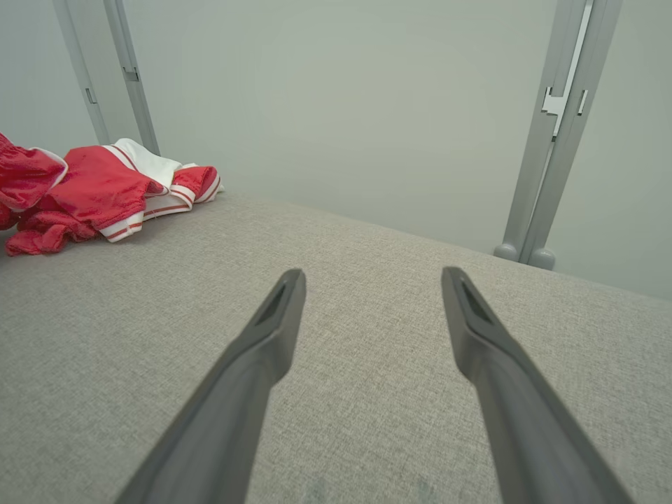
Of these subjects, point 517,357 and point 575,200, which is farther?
point 575,200

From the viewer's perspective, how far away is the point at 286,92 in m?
0.682

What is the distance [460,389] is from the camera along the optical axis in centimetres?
18.6

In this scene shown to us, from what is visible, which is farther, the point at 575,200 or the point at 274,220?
the point at 575,200

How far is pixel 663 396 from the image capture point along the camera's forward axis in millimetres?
177

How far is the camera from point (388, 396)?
0.604ft

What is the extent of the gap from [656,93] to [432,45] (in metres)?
0.306

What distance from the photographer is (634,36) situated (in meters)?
0.386

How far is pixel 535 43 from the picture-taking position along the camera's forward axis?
0.440 meters

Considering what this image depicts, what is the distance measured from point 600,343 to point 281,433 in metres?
0.210

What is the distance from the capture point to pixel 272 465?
0.158 metres

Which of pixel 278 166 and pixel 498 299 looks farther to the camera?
pixel 278 166

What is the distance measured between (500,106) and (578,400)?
0.453 m

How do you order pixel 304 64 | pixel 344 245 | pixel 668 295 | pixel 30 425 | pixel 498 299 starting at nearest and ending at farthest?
pixel 30 425 → pixel 498 299 → pixel 344 245 → pixel 668 295 → pixel 304 64

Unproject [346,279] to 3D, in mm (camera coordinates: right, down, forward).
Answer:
(9, 23, 280)

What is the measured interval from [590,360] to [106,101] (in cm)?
106.5

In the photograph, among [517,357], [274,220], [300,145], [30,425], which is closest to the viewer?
[517,357]

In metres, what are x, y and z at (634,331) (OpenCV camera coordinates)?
(0.211, 0.056, 0.225)

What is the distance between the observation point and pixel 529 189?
52.6 centimetres

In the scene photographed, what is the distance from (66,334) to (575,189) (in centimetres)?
62.0

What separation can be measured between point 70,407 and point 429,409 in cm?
19.3

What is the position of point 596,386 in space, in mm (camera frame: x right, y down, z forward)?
(150, 77, 185)

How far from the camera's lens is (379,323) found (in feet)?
0.764
